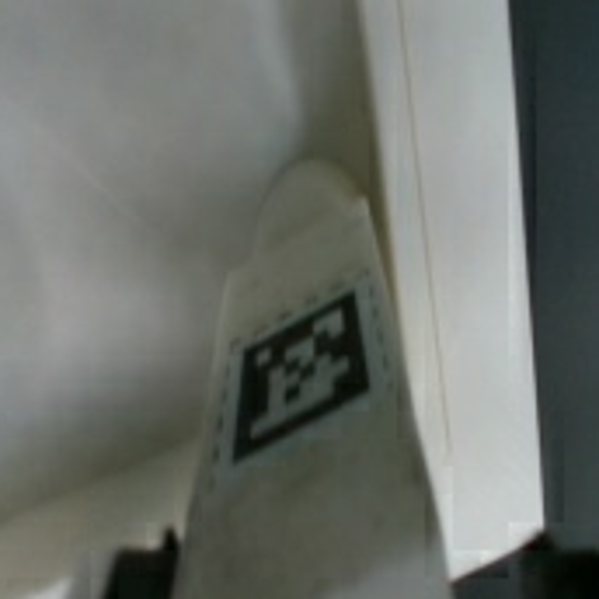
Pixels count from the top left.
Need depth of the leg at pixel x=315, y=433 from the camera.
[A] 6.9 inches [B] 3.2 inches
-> B
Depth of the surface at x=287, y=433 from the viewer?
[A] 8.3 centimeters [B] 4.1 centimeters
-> A
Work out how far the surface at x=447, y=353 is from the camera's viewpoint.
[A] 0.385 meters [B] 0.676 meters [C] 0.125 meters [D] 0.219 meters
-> C
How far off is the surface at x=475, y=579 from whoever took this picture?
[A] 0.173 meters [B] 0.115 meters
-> A
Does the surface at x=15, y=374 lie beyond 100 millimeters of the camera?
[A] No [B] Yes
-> B
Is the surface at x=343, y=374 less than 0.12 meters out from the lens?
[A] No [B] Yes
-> B
